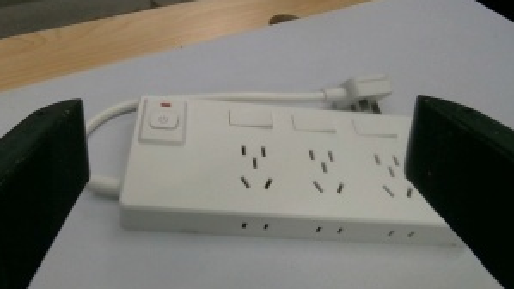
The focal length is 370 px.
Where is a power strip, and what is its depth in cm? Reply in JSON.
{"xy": [244, 169], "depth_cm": 22.5}
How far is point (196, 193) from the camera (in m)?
0.21
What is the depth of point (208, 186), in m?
0.21
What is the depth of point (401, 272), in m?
0.21
